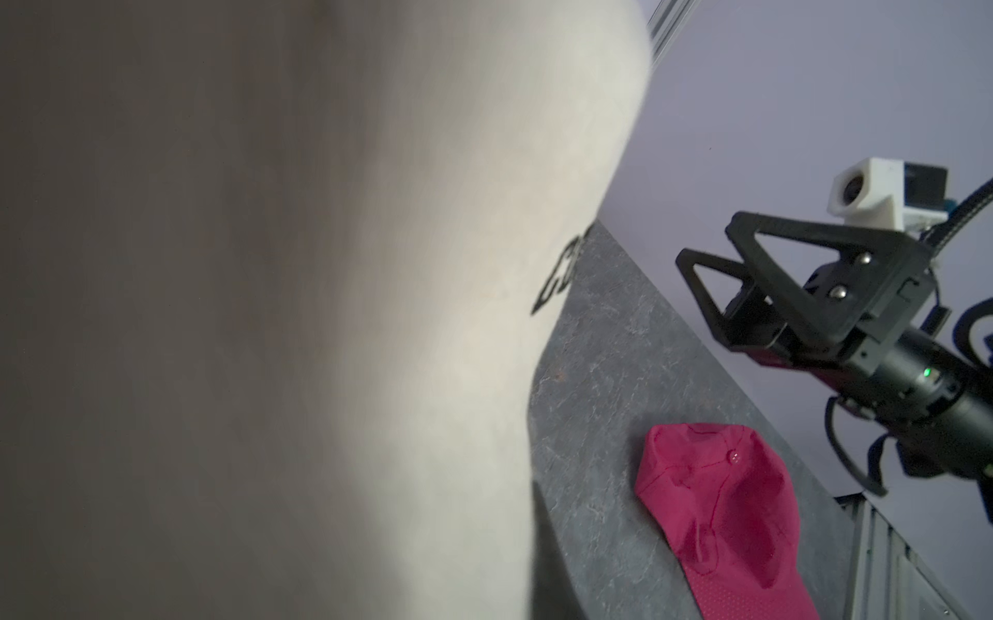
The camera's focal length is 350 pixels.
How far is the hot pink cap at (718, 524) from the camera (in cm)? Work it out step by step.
True span: about 14.4 cm
Endpoints: (666, 535), (797, 510)
Apparent span = sqrt((797 - 666)^2 + (535 - 510)^2) = 133 px
Distance = focal length * true span / apparent span = 350 * 14.4 / 133 = 37.9 cm
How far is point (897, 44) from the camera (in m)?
0.403
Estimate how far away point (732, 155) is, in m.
0.540
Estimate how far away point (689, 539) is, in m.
0.361
